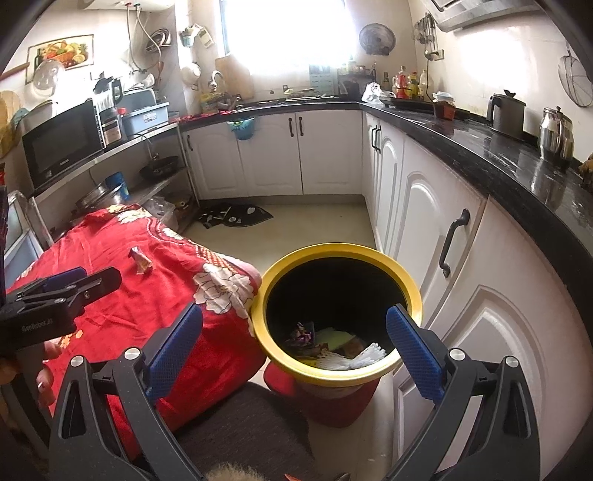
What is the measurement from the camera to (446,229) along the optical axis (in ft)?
1.083

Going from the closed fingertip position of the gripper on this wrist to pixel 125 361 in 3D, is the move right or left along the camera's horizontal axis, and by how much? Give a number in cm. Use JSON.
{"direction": "left", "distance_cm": 6.2}

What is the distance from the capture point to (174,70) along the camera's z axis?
128.2 centimetres

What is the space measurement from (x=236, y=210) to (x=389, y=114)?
1338mm

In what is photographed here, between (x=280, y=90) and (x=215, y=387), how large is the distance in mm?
2006

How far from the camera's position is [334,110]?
1.193m

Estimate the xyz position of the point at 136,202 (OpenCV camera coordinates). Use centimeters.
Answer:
(-92.5, -23.4, 107.7)

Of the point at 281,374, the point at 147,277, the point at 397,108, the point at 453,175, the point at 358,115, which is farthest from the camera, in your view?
the point at 358,115

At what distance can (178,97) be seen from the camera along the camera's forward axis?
4.700 feet

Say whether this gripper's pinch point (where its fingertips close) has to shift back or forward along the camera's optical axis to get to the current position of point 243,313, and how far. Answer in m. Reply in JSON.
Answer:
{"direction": "forward", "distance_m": 0.167}

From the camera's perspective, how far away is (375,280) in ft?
1.361

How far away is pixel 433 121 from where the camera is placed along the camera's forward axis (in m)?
0.410

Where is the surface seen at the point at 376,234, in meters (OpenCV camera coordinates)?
(0.384, -0.039, 1.025)

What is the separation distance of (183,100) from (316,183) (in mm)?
1334

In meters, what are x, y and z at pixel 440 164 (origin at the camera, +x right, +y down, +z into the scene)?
(0.262, -0.141, 0.330)

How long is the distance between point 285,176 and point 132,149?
4.035 feet

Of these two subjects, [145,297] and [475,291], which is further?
[145,297]

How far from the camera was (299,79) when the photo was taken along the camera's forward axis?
4.975 feet

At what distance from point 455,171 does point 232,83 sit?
1.956m

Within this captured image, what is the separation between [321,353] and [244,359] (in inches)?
7.66

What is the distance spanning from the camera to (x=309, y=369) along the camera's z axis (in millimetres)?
251

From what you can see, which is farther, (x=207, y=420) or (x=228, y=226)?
(x=228, y=226)

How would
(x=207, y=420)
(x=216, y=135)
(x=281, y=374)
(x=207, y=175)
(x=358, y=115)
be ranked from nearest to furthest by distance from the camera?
(x=207, y=420) < (x=281, y=374) < (x=358, y=115) < (x=216, y=135) < (x=207, y=175)

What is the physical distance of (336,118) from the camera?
1.223m

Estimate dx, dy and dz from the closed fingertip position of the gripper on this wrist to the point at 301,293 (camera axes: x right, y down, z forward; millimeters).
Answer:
(11, 65, 321)

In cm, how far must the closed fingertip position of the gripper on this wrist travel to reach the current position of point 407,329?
6.5

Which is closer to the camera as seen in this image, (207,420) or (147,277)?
(207,420)
